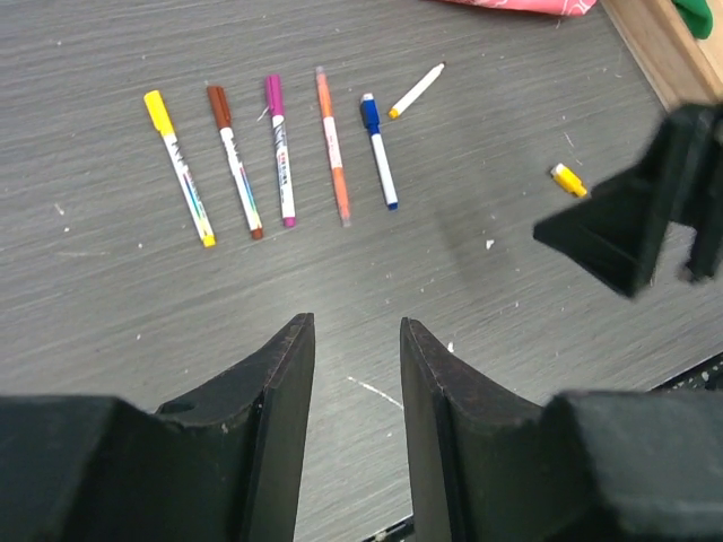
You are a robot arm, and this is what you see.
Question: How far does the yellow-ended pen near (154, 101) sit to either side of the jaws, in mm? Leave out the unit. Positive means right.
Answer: -172

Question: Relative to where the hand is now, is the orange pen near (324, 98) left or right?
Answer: left

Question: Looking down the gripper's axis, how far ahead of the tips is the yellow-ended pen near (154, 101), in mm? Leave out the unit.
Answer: 261

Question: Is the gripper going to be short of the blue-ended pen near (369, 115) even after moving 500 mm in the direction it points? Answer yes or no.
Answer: no

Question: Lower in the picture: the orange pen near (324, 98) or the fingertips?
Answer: the fingertips

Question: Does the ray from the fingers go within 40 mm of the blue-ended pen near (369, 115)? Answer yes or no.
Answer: no

